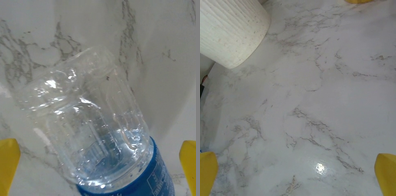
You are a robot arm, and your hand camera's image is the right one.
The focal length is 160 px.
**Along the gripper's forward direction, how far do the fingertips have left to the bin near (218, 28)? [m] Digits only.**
0.344

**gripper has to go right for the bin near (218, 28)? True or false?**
False.

